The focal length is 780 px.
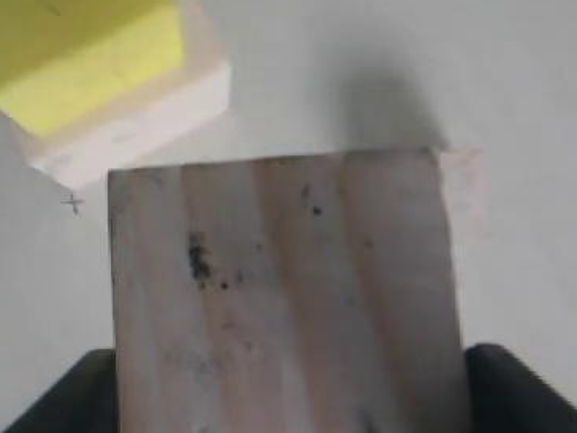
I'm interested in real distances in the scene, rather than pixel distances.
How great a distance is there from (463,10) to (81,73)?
0.680 ft

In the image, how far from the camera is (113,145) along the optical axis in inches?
11.97

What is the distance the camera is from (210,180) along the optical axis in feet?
0.35

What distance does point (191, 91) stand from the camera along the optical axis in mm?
286

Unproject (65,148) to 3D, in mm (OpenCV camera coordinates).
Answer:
(-78, -24, 275)

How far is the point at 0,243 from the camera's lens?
34.6cm

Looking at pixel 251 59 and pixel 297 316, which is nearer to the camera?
pixel 297 316

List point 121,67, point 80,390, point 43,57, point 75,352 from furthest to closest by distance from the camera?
1. point 75,352
2. point 121,67
3. point 43,57
4. point 80,390

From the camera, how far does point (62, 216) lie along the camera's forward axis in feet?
1.14

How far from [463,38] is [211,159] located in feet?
0.43

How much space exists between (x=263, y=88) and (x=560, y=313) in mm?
172

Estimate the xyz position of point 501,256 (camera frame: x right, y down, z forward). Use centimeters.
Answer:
(9.9, 1.8, 36.3)

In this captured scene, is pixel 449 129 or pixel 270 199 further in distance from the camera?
pixel 449 129

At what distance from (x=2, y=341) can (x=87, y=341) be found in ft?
0.12

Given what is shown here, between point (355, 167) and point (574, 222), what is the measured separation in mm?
289

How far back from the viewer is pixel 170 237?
105 millimetres

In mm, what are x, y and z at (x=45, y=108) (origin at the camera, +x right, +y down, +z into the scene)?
(-76, -34, 244)

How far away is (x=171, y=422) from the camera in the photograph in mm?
102

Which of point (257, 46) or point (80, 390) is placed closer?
point (80, 390)

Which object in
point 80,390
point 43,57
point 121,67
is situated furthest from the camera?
point 121,67

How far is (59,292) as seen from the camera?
0.35 meters

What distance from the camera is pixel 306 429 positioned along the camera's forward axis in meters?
0.10

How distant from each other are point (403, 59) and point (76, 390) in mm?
290
